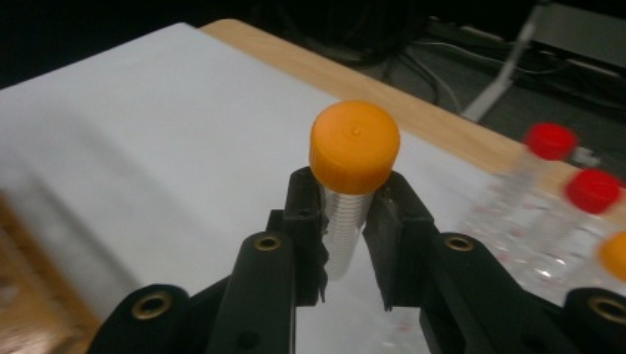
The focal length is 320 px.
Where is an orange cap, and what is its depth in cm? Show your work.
Location: (355, 133)
Endpoints: (355, 101), (355, 193)
Span in pixels = 193 − 101 = 92 px
True span ≈ 1.8 cm
Distance from the camera = focal length × true span ÷ span in pixels = 320 × 1.8 ÷ 92 = 6.3 cm
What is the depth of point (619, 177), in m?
1.174
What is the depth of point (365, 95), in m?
0.449
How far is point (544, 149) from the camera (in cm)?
17.5
